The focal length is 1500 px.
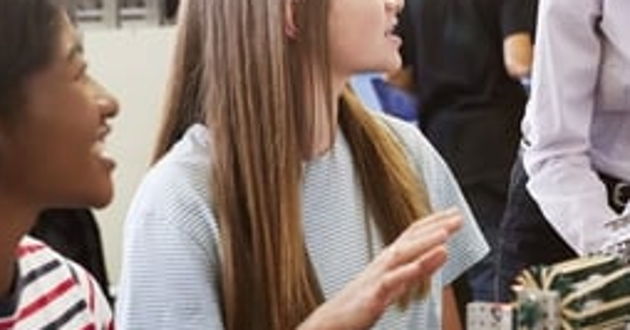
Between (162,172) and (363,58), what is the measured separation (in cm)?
27

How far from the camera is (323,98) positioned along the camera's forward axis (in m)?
1.72

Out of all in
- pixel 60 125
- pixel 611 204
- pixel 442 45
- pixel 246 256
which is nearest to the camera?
pixel 60 125

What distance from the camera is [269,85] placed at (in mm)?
1629

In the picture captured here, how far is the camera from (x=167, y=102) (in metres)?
1.71

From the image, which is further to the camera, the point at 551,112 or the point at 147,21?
the point at 147,21

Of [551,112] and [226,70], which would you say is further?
[551,112]

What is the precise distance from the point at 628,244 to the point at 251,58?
0.46 m

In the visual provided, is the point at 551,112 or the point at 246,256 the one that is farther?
the point at 551,112

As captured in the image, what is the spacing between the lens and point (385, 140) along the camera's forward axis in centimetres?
180

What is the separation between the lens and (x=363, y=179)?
1763 millimetres

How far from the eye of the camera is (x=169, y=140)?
5.64 feet

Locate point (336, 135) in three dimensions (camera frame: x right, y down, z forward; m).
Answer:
(0.02, -0.04, 1.77)

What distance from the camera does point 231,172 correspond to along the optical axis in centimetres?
161

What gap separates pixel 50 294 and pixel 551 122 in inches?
33.6

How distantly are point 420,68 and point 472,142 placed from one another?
0.79ft

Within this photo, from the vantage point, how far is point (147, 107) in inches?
155

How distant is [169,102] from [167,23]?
2.30 metres

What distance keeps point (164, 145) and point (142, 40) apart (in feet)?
7.30

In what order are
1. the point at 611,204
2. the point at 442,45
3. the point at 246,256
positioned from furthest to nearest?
the point at 442,45
the point at 611,204
the point at 246,256

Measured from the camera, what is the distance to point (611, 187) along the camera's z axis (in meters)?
2.09

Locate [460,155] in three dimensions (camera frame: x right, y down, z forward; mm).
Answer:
(363, -24, 3739)

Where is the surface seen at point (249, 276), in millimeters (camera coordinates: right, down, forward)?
(-69, 118, 1605)
